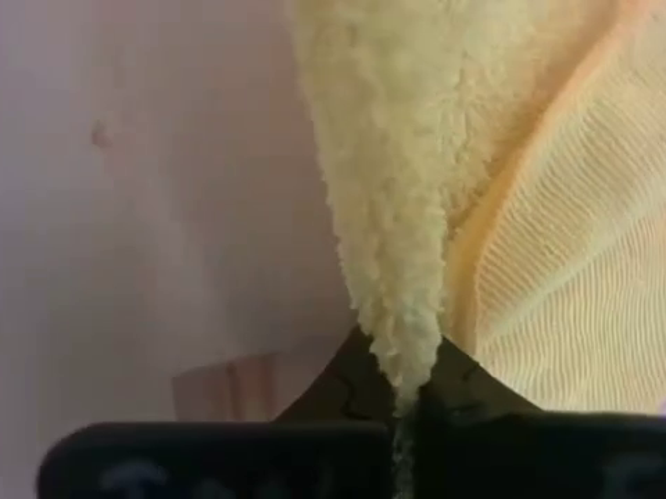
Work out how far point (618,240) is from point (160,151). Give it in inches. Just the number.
5
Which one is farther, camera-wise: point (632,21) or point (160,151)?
point (632,21)
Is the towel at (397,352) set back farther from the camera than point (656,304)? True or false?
false
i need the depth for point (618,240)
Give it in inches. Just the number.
5
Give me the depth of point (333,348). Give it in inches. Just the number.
4
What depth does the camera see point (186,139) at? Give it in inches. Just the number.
4
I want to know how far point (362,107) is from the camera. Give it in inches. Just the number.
4
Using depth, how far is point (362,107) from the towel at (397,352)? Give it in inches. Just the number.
2
